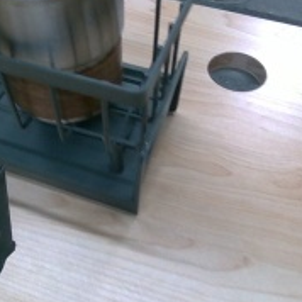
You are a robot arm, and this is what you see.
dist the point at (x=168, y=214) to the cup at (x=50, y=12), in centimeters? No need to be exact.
About 14 cm apart.

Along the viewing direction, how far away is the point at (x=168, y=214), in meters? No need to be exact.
Roughly 0.23 m from the viewpoint.

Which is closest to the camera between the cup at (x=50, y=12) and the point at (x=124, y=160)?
The cup at (x=50, y=12) sits closer.

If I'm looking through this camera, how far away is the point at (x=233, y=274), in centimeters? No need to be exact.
21 cm.

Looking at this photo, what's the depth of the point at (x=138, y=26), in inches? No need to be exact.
14 in, roughly.

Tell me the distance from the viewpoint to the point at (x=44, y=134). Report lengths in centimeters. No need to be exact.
Depth: 24 cm.

